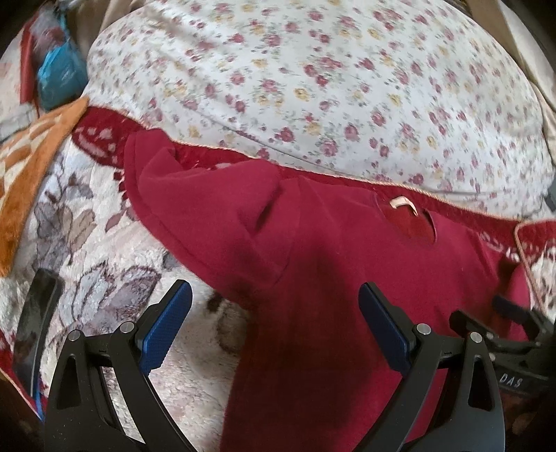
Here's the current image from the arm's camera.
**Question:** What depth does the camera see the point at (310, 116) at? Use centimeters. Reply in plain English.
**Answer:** Estimated at 31.7 cm.

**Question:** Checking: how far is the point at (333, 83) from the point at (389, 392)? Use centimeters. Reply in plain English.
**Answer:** Best guess: 41.1 cm.

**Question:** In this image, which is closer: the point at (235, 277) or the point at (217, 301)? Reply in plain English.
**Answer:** The point at (235, 277).

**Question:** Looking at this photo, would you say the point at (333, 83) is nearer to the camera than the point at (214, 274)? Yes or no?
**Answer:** No

